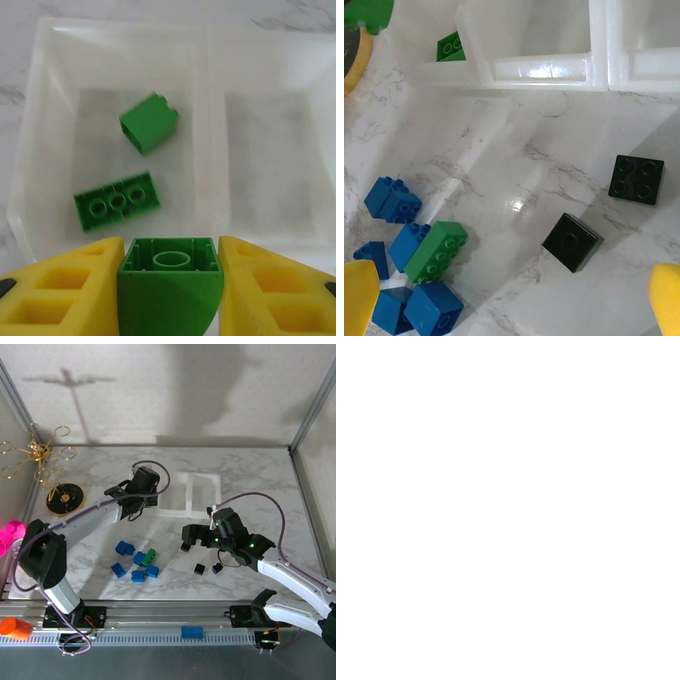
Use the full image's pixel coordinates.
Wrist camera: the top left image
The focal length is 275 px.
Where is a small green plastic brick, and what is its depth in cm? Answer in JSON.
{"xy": [168, 297], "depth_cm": 7.8}
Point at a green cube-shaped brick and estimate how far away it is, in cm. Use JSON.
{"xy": [148, 123], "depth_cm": 22.6}
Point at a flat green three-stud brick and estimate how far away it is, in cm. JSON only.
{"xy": [115, 201], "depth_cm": 22.0}
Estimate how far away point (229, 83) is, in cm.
25.2
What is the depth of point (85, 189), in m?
0.240
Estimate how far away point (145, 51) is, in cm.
20.9
